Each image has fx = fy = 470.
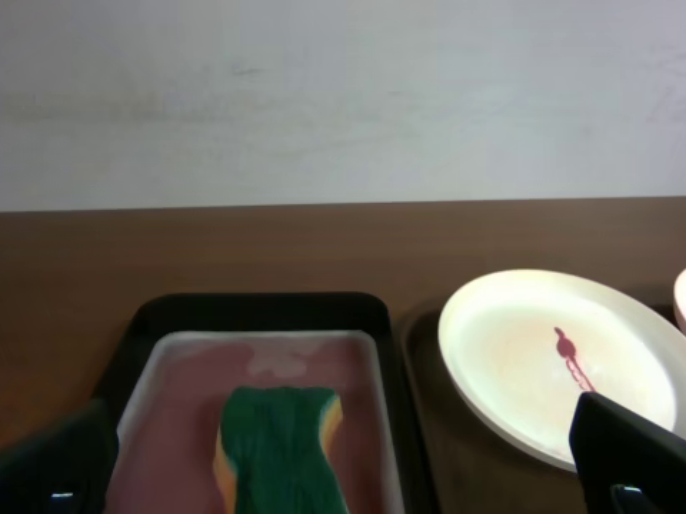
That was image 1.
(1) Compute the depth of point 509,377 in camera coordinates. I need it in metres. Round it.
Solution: 0.33 m
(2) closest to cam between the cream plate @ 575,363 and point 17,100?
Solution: The cream plate @ 575,363
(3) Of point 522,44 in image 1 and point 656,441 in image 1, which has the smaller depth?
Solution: Point 656,441 in image 1
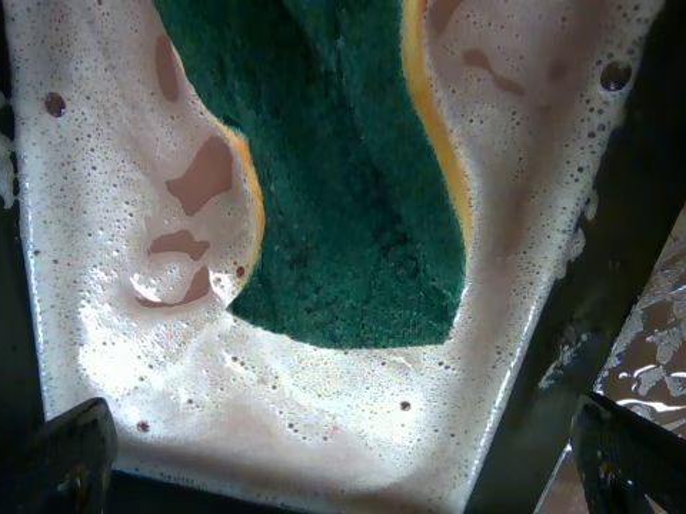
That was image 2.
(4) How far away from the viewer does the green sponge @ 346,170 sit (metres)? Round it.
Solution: 0.12 m
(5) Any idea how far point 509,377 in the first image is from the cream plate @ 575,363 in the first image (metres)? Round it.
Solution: 0.06 m
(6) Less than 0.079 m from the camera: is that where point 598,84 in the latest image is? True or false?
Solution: False
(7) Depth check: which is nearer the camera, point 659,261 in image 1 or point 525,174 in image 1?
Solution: Point 659,261 in image 1
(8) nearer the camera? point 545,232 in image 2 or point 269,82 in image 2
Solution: Point 269,82 in image 2
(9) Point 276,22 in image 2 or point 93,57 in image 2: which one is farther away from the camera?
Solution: Point 93,57 in image 2
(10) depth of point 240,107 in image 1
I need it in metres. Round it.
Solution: 0.56 m
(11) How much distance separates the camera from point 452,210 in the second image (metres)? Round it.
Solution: 0.12 m
